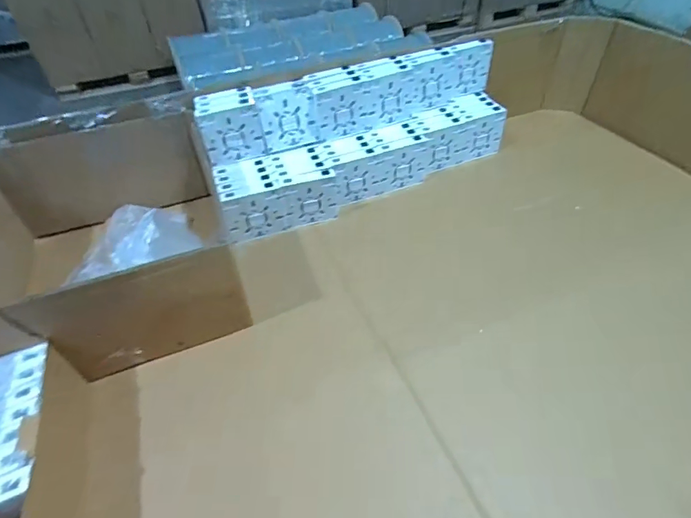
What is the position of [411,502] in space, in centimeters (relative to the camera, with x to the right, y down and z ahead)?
(6.4, 23.8, 41.4)

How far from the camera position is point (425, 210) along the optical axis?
2.327 feet

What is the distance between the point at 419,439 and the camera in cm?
44.8

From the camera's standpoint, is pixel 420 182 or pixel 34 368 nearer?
pixel 34 368

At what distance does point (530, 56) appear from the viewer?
839 millimetres

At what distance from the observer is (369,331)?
1.788 feet

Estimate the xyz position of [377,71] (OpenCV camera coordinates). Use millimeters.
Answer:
(51, -301, 680)

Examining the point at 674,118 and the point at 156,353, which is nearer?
the point at 156,353

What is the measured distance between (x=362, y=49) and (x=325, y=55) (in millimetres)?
236

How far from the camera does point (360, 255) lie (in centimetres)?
63.1

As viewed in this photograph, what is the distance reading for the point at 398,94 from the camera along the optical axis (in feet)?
2.31

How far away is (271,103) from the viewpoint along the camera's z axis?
2.125 ft

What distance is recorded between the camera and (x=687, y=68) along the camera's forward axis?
0.69 metres

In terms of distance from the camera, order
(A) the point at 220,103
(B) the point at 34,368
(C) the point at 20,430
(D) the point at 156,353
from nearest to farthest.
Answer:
(C) the point at 20,430, (B) the point at 34,368, (D) the point at 156,353, (A) the point at 220,103

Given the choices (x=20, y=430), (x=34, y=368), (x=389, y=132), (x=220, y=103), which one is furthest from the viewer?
(x=389, y=132)

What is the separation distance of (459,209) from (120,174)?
571mm

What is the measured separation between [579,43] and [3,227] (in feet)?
3.31

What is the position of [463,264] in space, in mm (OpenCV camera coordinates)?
(176, 9, 633)

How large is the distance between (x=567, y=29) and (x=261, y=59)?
2.02 meters

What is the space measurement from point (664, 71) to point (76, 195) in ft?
3.31

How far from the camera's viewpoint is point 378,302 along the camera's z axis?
0.57 meters

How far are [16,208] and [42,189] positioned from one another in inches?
1.80
